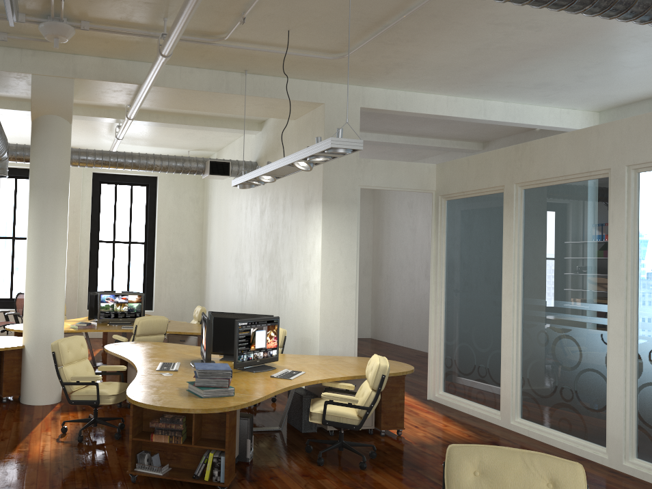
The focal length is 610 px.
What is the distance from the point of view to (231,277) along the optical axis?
12.4m

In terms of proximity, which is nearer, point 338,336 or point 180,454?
point 180,454

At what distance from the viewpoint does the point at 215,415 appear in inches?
200

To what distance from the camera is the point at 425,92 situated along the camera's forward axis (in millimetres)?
9232

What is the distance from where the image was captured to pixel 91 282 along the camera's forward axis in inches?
542

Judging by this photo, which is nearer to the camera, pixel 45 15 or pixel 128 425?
pixel 45 15

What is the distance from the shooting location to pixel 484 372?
8.35m

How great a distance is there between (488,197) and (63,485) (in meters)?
6.18

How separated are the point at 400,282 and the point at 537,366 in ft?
26.2

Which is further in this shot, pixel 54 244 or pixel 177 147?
pixel 177 147

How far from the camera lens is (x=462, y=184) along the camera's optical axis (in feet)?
28.8

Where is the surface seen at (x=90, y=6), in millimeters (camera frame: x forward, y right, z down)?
(5790, -2349, -2415)

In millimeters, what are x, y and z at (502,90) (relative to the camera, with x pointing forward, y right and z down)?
(9220, 2434, -2177)

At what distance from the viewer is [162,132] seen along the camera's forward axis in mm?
11642

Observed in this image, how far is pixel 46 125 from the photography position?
23.7 ft

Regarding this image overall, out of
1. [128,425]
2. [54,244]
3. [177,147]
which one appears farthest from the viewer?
[177,147]

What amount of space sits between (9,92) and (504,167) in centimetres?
656

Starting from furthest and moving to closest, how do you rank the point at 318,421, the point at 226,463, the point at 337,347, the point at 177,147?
the point at 177,147
the point at 337,347
the point at 318,421
the point at 226,463

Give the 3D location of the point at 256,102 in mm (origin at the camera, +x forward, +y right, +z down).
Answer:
(8466, -965, -1987)

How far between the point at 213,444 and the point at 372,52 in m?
4.91

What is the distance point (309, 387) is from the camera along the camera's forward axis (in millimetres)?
7268

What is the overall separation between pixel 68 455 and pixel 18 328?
4162 mm

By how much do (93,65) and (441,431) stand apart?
20.1 feet
